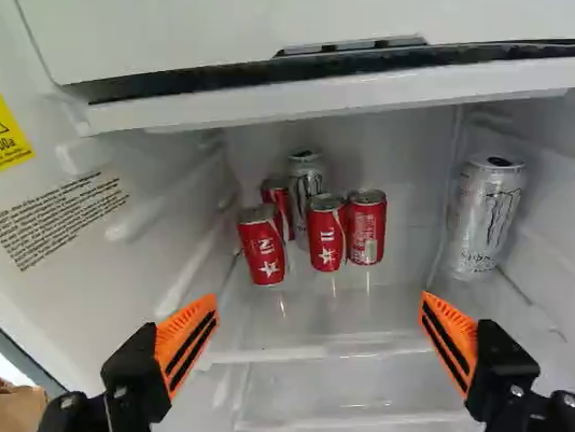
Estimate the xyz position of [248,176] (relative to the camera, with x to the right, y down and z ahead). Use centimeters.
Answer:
(-6.5, -6.6, 45.9)

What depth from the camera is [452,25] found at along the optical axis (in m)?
0.129

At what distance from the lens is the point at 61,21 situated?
14.3 centimetres

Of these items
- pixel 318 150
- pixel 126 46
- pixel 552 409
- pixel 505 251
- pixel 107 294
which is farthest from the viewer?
pixel 318 150

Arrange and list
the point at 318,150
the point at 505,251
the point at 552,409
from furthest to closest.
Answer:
the point at 318,150, the point at 505,251, the point at 552,409

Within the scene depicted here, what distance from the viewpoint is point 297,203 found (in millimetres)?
390

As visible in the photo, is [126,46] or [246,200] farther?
[246,200]

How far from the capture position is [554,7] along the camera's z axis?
120 mm

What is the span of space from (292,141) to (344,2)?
0.995 feet

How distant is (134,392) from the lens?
0.104m

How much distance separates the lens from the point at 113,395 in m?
0.102

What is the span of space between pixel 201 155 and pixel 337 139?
0.210 meters

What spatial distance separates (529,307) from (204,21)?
0.395 metres

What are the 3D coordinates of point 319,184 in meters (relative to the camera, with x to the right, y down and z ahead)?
(0.047, -0.044, 0.373)

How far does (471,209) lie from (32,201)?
1.210 ft

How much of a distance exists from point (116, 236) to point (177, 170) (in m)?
0.108

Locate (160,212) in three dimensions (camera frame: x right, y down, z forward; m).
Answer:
(-0.118, -0.002, 0.258)

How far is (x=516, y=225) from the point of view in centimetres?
28.6

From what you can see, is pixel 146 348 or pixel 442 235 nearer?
pixel 146 348

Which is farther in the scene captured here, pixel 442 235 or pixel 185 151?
pixel 442 235

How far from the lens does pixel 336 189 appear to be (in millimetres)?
460

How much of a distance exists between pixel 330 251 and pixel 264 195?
14.9cm

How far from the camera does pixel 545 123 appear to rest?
0.242m
